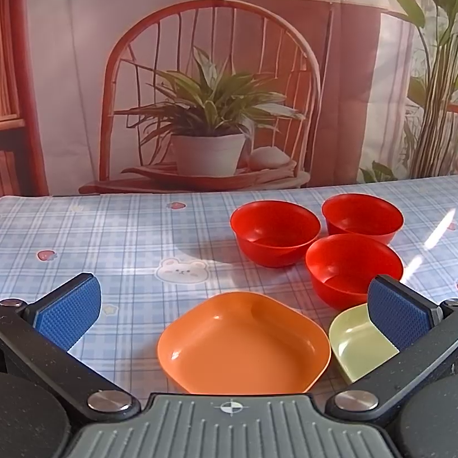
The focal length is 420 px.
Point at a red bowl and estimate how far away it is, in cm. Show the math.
Pixel: (275, 233)
Opposite edges: (235, 234), (318, 234)
Size in the image = 318 - 235 = 83 px
Real size ~ 11.0 cm
Distance = focal length * real size / size in the image = 420 * 11.0 / 83 = 55.7 cm
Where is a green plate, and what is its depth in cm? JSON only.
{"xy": [359, 346], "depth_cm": 39.5}
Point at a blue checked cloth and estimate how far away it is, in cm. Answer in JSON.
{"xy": [160, 253], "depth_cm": 55.5}
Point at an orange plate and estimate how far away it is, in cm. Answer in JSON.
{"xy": [238, 344], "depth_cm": 40.3}
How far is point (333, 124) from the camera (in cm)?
83.9
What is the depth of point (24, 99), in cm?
68.7
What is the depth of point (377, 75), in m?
0.800
